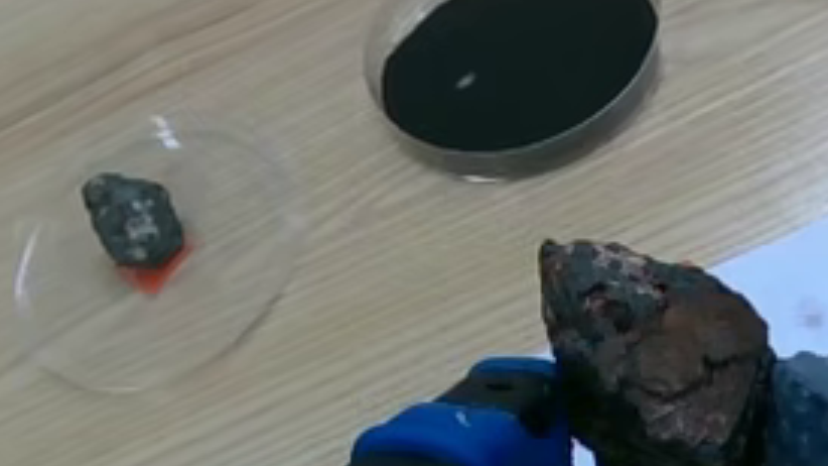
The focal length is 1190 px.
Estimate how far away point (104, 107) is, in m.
0.39
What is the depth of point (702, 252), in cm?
31.2
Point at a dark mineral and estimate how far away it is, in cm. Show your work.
Position in the image: (657, 361)
Endpoints: (563, 382), (769, 382)
Apparent size = 769 - 563 = 206 px
Physical size ≈ 2.3 cm
Distance from the camera = focal length × physical size / apparent size = 1190 × 2.3 / 206 = 13.3 cm
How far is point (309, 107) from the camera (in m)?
0.36
